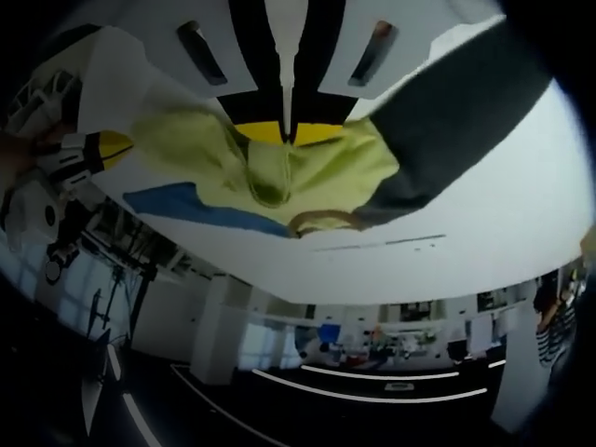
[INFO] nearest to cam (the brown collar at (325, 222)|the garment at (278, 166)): the garment
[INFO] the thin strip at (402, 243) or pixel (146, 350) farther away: pixel (146, 350)
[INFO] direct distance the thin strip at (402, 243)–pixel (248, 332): 472.0cm
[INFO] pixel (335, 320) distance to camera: 210.2cm
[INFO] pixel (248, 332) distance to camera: 417.3cm
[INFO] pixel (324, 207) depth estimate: 29.0cm
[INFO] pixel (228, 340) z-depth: 353.3cm
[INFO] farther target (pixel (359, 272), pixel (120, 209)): pixel (120, 209)
